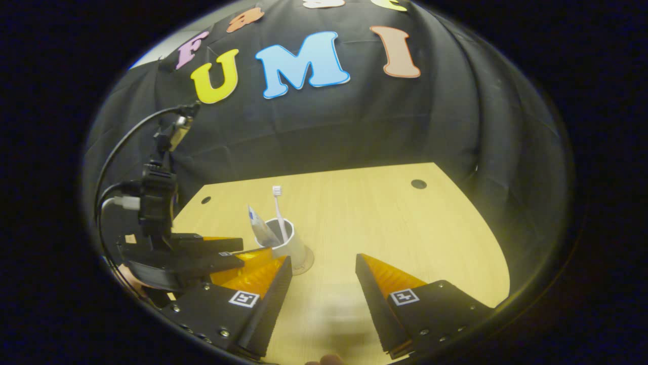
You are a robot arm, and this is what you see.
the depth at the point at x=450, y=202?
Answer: 36.4 cm
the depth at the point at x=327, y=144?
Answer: 61.0 cm
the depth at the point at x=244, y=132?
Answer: 63.0 cm
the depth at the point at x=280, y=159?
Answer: 68.7 cm
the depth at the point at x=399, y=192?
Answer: 44.4 cm
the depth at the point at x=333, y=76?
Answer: 44.4 cm
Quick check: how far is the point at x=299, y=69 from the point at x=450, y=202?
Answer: 70.7 cm
